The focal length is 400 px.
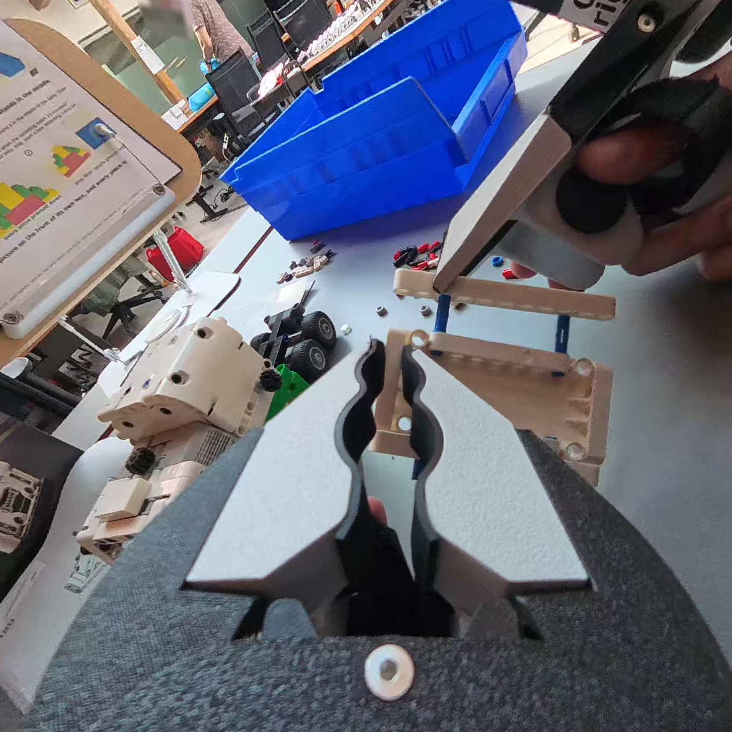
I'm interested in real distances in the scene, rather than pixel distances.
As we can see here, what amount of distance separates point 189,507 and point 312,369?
21.9 centimetres

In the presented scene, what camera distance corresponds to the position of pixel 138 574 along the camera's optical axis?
0.215 feet

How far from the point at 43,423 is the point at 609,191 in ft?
4.885

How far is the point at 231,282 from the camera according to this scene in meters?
0.562

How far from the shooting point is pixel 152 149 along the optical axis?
0.484 meters

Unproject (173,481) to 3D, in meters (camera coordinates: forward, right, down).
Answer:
(0.187, -0.087, 0.053)

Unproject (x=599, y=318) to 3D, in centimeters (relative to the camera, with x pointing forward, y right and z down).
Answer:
(15.1, 9.2, -1.9)

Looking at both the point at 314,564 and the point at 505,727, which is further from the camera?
the point at 314,564

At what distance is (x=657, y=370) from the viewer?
0.169 m

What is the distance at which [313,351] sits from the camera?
0.990 feet

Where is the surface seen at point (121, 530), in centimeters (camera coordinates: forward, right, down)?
(18.5, -10.9, 7.4)

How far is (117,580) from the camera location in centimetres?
6.5

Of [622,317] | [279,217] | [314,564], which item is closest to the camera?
[314,564]

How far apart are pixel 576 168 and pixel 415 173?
0.859 ft

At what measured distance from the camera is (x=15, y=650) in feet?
0.961

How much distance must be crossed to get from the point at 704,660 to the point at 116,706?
7.6 cm

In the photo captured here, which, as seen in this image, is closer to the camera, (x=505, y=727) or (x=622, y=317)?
(x=505, y=727)

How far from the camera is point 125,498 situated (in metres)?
0.187

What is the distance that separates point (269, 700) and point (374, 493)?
17.1cm

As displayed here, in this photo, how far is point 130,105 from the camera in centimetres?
48.8

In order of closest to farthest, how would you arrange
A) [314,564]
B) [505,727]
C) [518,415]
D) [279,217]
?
[505,727] → [314,564] → [518,415] → [279,217]

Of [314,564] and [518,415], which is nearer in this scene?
[314,564]

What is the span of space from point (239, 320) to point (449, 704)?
45.7cm
